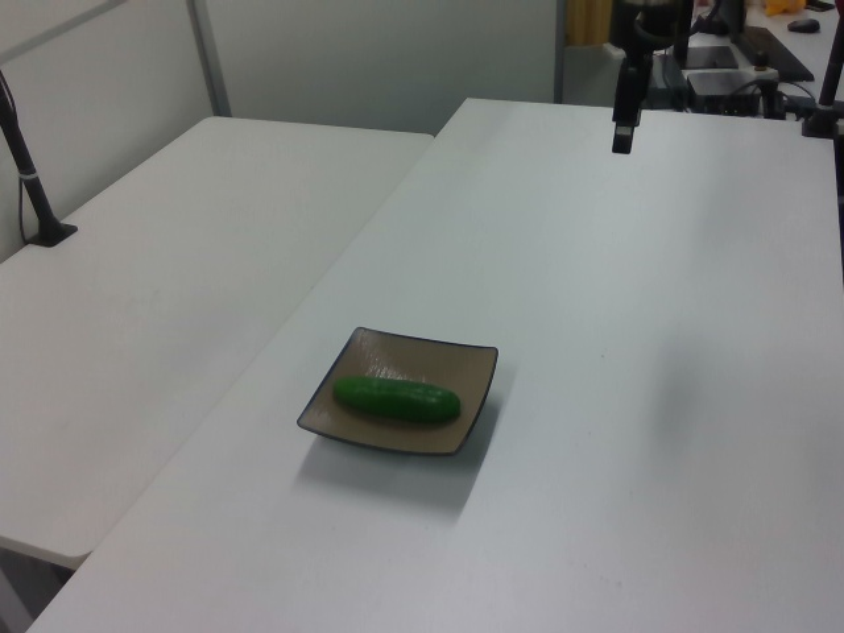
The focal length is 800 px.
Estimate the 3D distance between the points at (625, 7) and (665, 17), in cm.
4.5
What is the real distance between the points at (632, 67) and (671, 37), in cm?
5.6
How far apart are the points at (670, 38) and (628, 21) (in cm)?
5.4
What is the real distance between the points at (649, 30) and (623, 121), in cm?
10.0
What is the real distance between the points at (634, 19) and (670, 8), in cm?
4.1
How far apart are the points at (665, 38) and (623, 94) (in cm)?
7.7
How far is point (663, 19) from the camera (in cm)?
88.0
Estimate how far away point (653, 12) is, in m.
0.873
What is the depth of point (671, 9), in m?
0.879
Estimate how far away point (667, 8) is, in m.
0.884
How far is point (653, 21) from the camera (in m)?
0.878
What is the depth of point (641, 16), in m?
0.898
